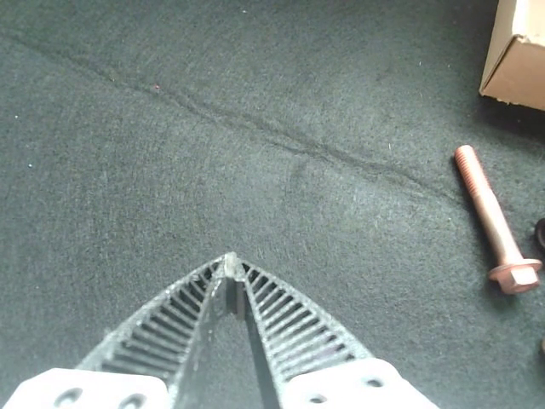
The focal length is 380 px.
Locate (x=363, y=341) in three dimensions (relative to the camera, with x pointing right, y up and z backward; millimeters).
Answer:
(37, -55, -155)

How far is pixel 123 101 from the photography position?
21.0 centimetres

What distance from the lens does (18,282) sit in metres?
0.168

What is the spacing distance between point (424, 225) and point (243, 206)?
83mm

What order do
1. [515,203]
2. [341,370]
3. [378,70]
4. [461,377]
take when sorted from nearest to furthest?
[341,370] → [461,377] → [515,203] → [378,70]

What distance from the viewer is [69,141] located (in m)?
0.200

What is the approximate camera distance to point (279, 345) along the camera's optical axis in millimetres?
89

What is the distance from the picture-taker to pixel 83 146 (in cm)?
19.8

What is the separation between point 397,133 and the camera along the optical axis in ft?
0.647

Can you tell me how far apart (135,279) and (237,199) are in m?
0.057

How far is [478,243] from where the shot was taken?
0.171 m

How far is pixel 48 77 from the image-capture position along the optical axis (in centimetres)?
21.9

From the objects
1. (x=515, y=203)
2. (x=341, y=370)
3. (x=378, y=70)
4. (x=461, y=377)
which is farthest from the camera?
(x=378, y=70)

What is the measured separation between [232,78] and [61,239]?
0.120 meters

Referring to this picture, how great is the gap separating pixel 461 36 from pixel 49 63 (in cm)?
24.0

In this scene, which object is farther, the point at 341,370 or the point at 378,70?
the point at 378,70

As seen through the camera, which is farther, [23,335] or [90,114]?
[90,114]

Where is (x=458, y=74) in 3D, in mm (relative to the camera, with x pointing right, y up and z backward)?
(103, 71, -213)

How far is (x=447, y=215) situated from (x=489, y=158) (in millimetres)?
40

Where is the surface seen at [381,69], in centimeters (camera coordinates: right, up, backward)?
(6.2, 7.5, -21.6)

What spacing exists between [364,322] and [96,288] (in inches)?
4.50

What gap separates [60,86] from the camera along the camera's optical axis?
21.6cm
